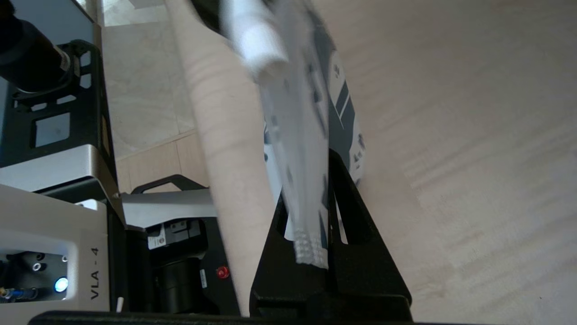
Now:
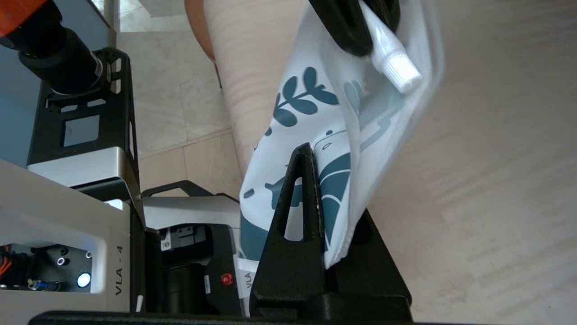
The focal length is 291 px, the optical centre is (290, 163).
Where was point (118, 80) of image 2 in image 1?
[88, 74]
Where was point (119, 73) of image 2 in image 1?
[88, 66]
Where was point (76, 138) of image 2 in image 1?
[48, 138]
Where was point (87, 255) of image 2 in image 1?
[63, 259]
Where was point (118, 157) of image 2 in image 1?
[90, 155]
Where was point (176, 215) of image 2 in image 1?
[168, 210]
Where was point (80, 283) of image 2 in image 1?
[58, 288]
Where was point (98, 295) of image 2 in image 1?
[70, 301]
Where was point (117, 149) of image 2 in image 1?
[89, 147]
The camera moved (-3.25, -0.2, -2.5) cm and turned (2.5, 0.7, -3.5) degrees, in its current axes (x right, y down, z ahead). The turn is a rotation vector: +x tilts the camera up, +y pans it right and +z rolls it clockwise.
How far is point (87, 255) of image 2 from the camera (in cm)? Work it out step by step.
In image 1: (63, 259)
Lens distortion: small
Without the rotation = (63, 259) rotated by (-2.5, -0.7, 3.5) degrees = (48, 260)
Parallax in x = 48 - 87 = -39 px
Pixels from centre = 48 - 290 = -242 px
Depth = (focal length * move right - pixels from centre * move ahead) / parallax = (291 * (-3.25) - (-242) * (-2.5)) / (-39) = (-945.75 - 605) / (-39) = -1550.75 / (-39) = 39.8 cm
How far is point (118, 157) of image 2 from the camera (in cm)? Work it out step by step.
In image 1: (90, 155)
Lens distortion: small
Without the rotation = (90, 155) rotated by (-2.5, -0.7, 3.5) degrees = (85, 155)
Parallax in x = 85 - 118 = -33 px
Pixels from centre = 85 - 290 = -205 px
Depth = (focal length * move right - pixels from centre * move ahead) / parallax = (291 * (-3.25) - (-205) * (-2.5)) / (-33) = (-945.75 - 512.5) / (-33) = -1458.25 / (-33) = 44.2 cm
